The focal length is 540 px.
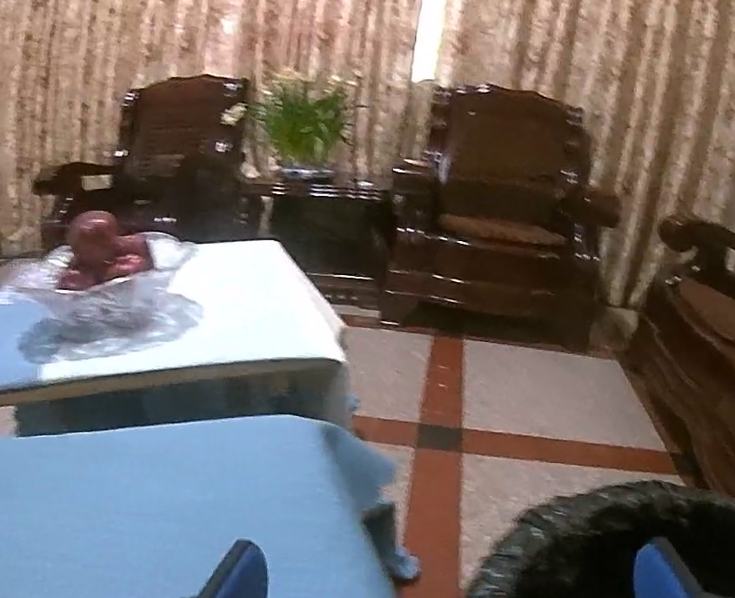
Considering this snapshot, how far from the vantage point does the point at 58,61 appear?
9.279 feet

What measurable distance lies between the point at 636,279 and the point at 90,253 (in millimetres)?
2671

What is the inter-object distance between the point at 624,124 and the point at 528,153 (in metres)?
0.582

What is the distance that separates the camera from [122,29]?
2.715 m

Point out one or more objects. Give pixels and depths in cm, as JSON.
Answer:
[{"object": "blue table", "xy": [102, 518], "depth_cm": 34.1}, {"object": "bin", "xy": [624, 500], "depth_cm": 33.2}]

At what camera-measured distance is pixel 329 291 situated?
7.432ft

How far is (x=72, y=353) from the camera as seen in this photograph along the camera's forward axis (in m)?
0.595

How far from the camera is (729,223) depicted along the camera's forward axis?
2.435 meters

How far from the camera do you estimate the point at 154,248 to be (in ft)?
2.434

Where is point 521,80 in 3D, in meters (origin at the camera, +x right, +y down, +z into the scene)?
(0.719, -1.135, 2.481)

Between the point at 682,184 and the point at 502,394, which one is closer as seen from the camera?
the point at 502,394

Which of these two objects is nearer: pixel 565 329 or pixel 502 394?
pixel 502 394

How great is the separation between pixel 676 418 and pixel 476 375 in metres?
0.658

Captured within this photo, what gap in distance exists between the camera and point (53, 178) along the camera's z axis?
2.150 meters

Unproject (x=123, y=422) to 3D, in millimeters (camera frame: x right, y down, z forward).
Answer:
(-286, 127, 564)

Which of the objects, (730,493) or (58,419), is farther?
(730,493)

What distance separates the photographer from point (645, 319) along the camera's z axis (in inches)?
67.26

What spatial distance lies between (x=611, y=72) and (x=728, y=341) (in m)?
1.773
